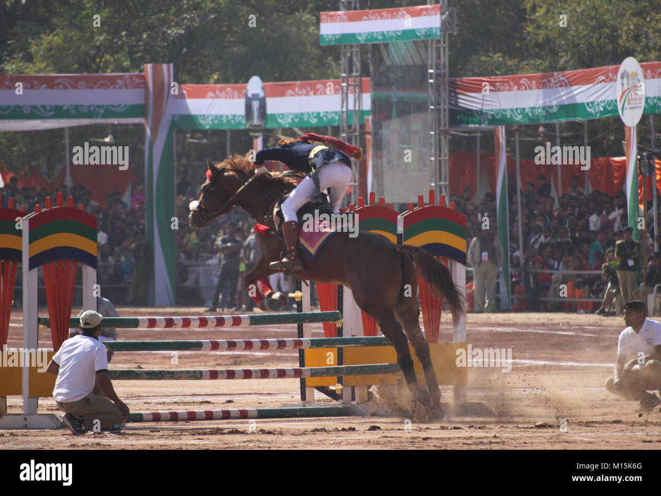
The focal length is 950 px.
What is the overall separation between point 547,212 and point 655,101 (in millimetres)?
4258

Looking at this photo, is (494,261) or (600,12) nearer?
(494,261)

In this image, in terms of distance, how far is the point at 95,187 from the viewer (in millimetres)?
28002

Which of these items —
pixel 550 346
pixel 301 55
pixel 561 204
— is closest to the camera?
pixel 550 346

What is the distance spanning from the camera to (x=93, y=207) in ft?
82.4

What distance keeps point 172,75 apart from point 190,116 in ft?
4.07

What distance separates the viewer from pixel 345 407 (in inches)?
354

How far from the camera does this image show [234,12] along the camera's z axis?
109 feet

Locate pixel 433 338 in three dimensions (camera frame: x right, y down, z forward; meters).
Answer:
(1.05, 0.93, 9.76)

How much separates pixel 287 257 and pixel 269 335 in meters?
8.68

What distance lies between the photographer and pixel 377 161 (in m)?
21.8

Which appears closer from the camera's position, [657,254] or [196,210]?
[196,210]

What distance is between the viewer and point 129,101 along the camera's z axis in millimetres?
23095

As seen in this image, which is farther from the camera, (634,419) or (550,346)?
(550,346)

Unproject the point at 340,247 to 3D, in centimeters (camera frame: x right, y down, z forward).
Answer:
(9, -1, 834)

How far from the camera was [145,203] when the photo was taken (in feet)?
79.3

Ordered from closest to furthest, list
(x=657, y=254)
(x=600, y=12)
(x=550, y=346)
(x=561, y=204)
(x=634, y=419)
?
1. (x=634, y=419)
2. (x=550, y=346)
3. (x=657, y=254)
4. (x=561, y=204)
5. (x=600, y=12)

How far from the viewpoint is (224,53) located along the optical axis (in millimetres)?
32345

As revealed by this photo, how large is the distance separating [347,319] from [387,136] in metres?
12.9

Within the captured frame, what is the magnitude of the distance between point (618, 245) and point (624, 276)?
589 millimetres

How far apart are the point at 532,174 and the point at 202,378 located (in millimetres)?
18010

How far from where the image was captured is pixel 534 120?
20.6m

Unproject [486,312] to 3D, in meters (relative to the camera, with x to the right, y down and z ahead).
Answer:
(3.35, 1.38, 20.42)
